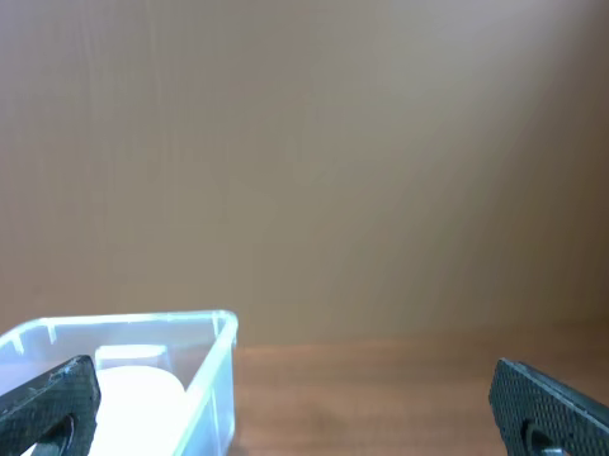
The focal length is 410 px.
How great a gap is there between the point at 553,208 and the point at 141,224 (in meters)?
0.613

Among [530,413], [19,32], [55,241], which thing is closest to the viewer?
[530,413]

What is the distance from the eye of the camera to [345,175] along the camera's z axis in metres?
0.592

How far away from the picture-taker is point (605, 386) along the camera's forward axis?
1.602 ft

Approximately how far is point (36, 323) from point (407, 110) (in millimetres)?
545

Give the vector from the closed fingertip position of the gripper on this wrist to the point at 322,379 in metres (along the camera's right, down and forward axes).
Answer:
(0.025, 0.171, 0.463)

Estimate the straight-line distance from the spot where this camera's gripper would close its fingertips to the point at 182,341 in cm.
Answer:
42.1

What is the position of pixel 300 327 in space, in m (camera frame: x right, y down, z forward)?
(-0.007, 0.159, 0.658)

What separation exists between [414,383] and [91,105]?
1.868 feet

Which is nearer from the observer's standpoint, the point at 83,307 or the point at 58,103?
the point at 58,103

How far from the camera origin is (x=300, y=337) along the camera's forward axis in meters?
0.664

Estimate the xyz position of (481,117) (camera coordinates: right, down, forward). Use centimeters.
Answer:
(24.6, -15.4, 56.7)

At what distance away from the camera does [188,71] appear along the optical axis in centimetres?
54.9

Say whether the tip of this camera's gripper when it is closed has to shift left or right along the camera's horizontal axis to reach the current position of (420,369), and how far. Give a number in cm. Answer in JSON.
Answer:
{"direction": "right", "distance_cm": 15.8}

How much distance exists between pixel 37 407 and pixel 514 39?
2.082ft

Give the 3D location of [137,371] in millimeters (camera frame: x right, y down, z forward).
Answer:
(-191, 165, 470)

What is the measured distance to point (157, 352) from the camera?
1.576 ft

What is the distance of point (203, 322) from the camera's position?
0.472 metres

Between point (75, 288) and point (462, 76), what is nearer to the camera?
point (462, 76)

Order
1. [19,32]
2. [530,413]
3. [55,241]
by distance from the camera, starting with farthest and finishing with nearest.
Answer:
[55,241] > [19,32] > [530,413]

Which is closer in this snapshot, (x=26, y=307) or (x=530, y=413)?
(x=530, y=413)

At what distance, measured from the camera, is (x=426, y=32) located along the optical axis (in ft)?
1.754

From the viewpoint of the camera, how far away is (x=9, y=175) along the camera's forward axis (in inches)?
23.25

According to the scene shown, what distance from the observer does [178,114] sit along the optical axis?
1.856 feet

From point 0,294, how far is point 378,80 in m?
0.659

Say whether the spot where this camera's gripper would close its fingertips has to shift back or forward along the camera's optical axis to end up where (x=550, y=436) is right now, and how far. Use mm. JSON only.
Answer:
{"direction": "back", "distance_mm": 19}

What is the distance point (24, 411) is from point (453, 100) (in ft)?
1.934
